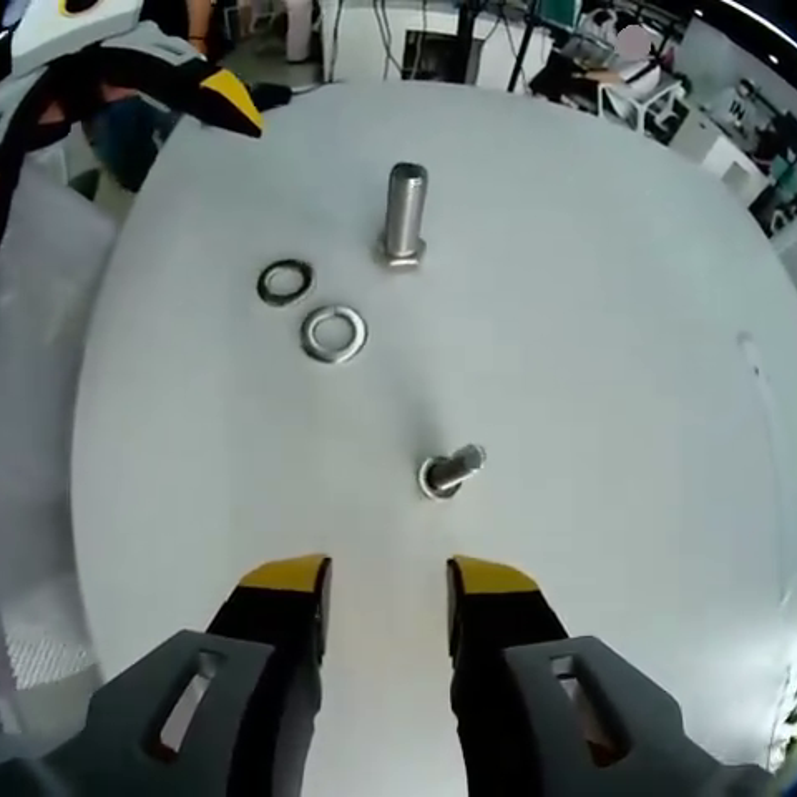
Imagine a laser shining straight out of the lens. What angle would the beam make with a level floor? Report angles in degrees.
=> 69
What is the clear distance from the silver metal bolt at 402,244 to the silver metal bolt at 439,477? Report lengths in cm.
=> 11.0
